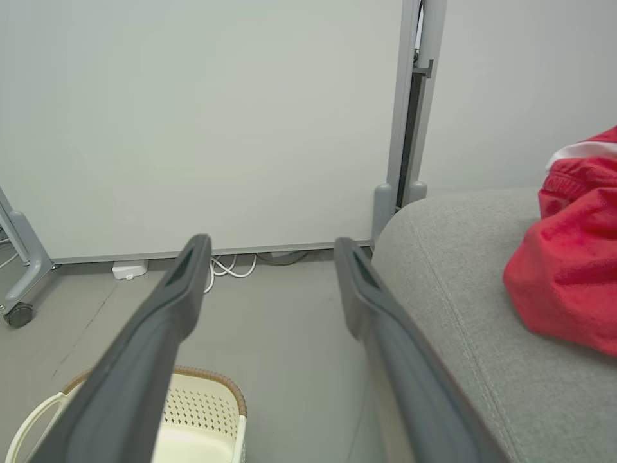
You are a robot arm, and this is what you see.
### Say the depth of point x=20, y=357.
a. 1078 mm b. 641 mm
b

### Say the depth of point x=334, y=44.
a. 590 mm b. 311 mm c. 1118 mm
a

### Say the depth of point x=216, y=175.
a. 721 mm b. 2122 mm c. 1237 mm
a

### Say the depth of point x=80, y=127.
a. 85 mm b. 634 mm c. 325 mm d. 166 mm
b

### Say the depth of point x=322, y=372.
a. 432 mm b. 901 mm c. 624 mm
c

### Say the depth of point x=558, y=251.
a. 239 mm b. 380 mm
a

